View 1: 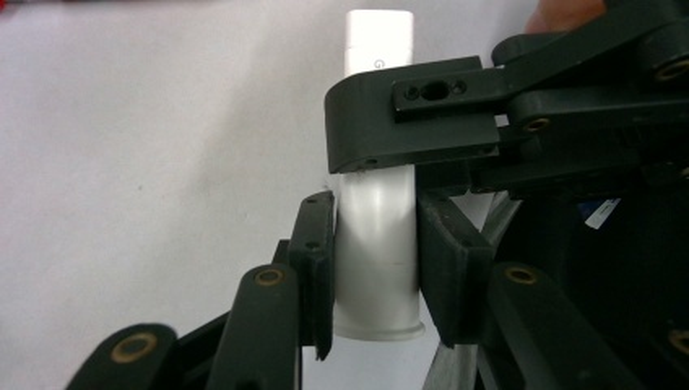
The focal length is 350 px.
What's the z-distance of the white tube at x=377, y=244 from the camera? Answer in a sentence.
Relative to the camera, the white tube at x=377, y=244 sits at a depth of 3.2 inches.
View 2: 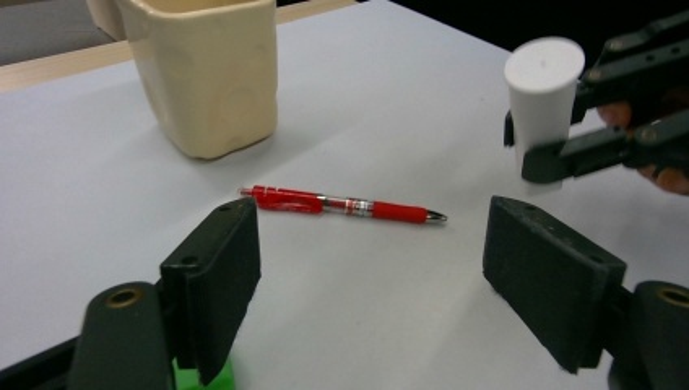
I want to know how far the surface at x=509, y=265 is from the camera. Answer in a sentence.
The surface at x=509, y=265 is at a depth of 3.6 inches.
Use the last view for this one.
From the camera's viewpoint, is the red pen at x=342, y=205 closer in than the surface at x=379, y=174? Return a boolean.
True
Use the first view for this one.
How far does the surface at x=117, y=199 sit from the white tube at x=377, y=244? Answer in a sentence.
Measured point to point, the white tube at x=377, y=244 and the surface at x=117, y=199 are 4.3 inches apart.
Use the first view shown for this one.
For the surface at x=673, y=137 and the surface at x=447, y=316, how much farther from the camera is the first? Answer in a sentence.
Seen from the camera, the surface at x=673, y=137 lies further off than the surface at x=447, y=316 by about 1.2 inches.
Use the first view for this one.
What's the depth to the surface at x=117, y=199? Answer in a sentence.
In camera coordinates, the surface at x=117, y=199 has a depth of 5.3 inches.
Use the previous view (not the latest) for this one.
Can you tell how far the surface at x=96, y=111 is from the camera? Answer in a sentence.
The image puts the surface at x=96, y=111 at a depth of 5.4 inches.
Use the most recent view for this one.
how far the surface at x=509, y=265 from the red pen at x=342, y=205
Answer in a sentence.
The distance of the surface at x=509, y=265 from the red pen at x=342, y=205 is about 6.5 inches.
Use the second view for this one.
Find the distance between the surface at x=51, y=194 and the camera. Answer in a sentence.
From the lens, the surface at x=51, y=194 is about 9.4 inches away.
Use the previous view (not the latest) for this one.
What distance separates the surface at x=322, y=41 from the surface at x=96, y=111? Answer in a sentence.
The straight-line distance between the surface at x=322, y=41 and the surface at x=96, y=111 is 3.9 inches.
